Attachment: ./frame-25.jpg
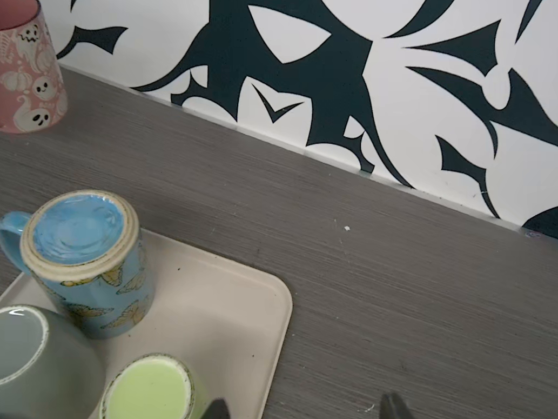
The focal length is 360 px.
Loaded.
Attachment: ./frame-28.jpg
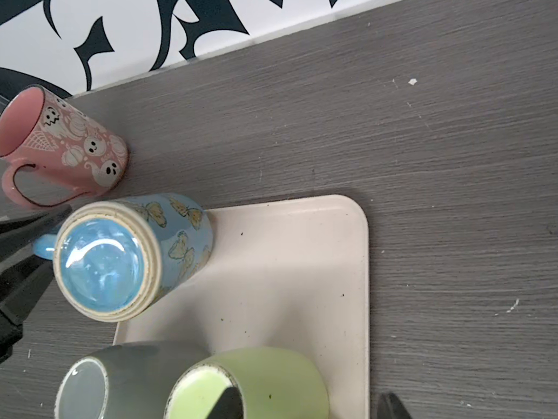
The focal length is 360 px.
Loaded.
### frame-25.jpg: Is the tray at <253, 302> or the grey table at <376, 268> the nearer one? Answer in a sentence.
From the camera's viewpoint, the closer of the tray at <253, 302> and the grey table at <376, 268> is the tray.

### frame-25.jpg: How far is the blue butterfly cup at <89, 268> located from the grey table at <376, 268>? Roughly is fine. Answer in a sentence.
Measured point to point, the blue butterfly cup at <89, 268> and the grey table at <376, 268> are 315 millimetres apart.

